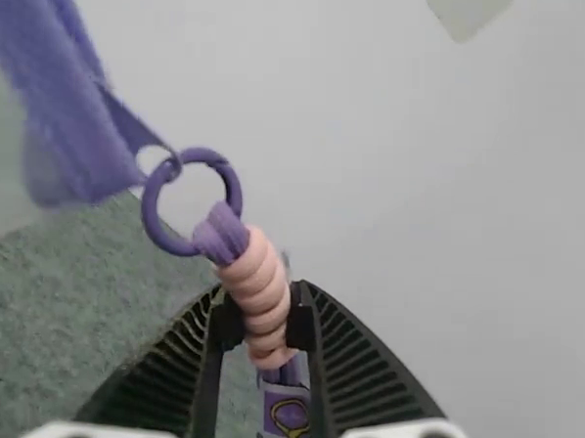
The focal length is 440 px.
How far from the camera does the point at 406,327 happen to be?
0.491 metres

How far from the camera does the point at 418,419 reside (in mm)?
74

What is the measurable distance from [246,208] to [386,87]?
0.600 feet

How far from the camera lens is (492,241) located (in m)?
0.447

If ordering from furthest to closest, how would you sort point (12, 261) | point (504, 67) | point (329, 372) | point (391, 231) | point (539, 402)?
1. point (539, 402)
2. point (391, 231)
3. point (504, 67)
4. point (12, 261)
5. point (329, 372)

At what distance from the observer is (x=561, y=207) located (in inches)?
16.89

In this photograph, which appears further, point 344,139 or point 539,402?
point 539,402

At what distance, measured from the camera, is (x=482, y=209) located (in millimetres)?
436

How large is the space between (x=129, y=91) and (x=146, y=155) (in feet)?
0.208

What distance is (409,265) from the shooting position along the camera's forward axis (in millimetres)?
464

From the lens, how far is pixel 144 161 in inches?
17.83

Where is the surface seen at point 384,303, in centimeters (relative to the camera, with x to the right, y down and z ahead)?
(10.2, 9.3, 48.3)

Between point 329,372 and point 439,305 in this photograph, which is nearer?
point 329,372

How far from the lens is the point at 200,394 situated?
0.086m

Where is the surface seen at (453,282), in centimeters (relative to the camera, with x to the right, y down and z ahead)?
(17.1, 6.7, 46.6)

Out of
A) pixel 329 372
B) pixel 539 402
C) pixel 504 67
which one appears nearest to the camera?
pixel 329 372

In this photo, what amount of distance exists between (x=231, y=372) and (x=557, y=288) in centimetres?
34.7

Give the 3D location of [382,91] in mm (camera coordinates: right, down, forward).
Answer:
(84, -118, 405)

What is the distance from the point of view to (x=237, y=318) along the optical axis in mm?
109

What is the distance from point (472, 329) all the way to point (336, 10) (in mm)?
359

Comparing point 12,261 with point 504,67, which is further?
point 504,67

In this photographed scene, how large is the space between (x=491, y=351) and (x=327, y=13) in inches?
15.60

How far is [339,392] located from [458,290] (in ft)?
1.389
